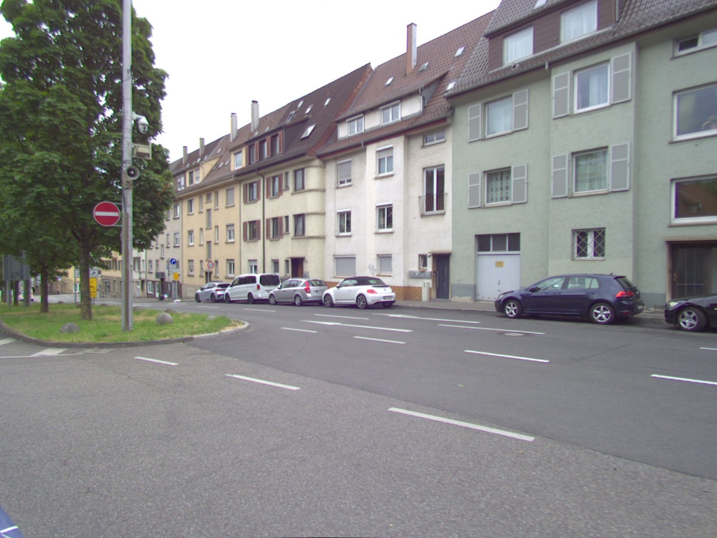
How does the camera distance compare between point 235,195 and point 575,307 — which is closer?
point 575,307

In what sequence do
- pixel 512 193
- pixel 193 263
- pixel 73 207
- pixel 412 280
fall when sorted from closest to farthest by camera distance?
pixel 73 207, pixel 512 193, pixel 412 280, pixel 193 263

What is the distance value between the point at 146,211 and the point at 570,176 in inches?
602

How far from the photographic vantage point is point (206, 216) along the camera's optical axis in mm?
41356

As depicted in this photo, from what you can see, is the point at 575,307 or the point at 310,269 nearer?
the point at 575,307

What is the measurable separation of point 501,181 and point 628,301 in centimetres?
891

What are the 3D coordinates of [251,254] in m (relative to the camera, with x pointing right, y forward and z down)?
(-8.47, 34.77, -1.09)

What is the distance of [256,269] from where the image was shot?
34091 millimetres

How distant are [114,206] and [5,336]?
6347 millimetres

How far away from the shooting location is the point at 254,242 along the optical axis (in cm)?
3434

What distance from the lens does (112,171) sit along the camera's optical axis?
13961 millimetres

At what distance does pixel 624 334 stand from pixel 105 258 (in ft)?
63.4

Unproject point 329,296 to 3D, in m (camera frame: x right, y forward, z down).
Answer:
(-1.45, 22.14, 1.31)

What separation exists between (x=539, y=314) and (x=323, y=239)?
1686 cm

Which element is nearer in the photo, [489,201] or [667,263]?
[667,263]

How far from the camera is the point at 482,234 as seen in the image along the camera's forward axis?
20754 millimetres

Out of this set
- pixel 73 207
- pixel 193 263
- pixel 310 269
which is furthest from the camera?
pixel 193 263

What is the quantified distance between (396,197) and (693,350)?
16.7 meters

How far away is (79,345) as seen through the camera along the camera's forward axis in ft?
32.8

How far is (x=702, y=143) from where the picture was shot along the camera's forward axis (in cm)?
1493

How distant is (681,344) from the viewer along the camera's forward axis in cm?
952

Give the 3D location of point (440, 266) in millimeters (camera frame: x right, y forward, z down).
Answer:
(4087, 22761, -96)

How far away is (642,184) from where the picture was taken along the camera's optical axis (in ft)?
53.0
